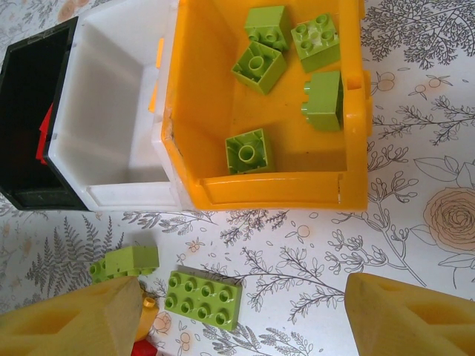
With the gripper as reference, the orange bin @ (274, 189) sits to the right.
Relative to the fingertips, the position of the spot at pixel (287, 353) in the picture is lower.
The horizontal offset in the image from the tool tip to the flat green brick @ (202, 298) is 1.1 in to the left.
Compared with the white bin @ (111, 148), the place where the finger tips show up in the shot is lower.
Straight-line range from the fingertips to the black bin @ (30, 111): 14.0 in.
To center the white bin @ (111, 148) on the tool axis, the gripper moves 5.0 in to the left and 0.9 in down.
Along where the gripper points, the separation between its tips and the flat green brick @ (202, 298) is 3.7 in.
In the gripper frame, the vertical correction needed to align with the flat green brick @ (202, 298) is 4.2 in down.
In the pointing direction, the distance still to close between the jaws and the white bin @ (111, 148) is 8.0 in.
